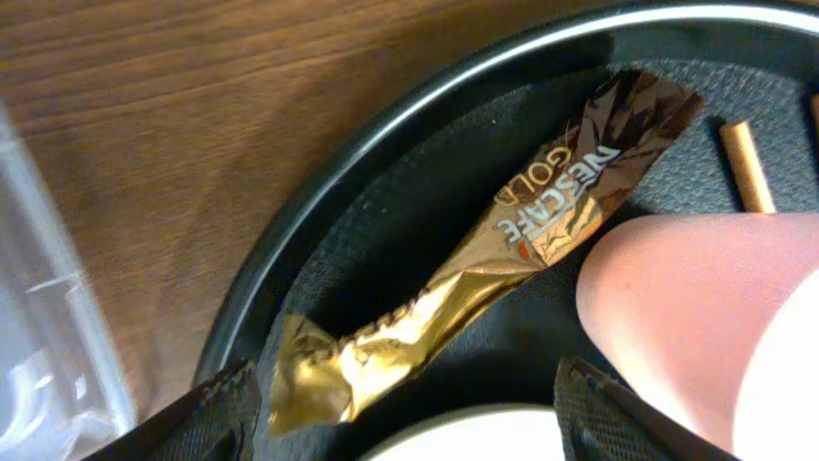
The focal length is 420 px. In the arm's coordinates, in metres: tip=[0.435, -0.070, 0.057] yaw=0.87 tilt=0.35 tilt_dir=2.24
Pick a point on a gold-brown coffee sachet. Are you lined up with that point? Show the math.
Gold-brown coffee sachet: pixel (512, 243)
Where the gripper would land: (398, 317)
Offset right in the picture ~ 0.038 m
Offset up in the picture ~ 0.024 m
Picture right, in the arm's axes = (cos(yaw), sin(yaw)) = (cos(0.87), sin(0.87)) = (0.645, 0.764)
Picture up, in the arm's axes = (-sin(yaw), cos(yaw)) = (-0.764, 0.645)
Move = offset right * picture right + offset up * picture up = 0.038 * (0.645, 0.764) + 0.024 * (-0.764, 0.645) = (0.006, 0.045) m
New position = tip + move = (0.435, -0.070) + (0.006, 0.045) = (0.441, -0.025) m
Distance to move = sqrt(0.006**2 + 0.045**2) = 0.045 m
Lined up (within 0.02 m)? 0.045 >= 0.02, so no
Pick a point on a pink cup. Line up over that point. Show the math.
Pink cup: pixel (704, 307)
Where the gripper would land: (398, 317)
Offset right in the picture ~ 0.070 m
Offset up in the picture ~ 0.016 m
Picture right, in the arm's axes = (cos(yaw), sin(yaw)) = (cos(0.87), sin(0.87)) = (0.645, 0.764)
Picture up, in the arm's axes = (-sin(yaw), cos(yaw)) = (-0.764, 0.645)
Move = offset right * picture right + offset up * picture up = 0.070 * (0.645, 0.764) + 0.016 * (-0.764, 0.645) = (0.033, 0.064) m
New position = tip + move = (0.435, -0.070) + (0.033, 0.064) = (0.468, -0.006) m
Distance to move = sqrt(0.033**2 + 0.064**2) = 0.072 m
Lined up already (within 0.02 m)? 0.072 >= 0.02, so no
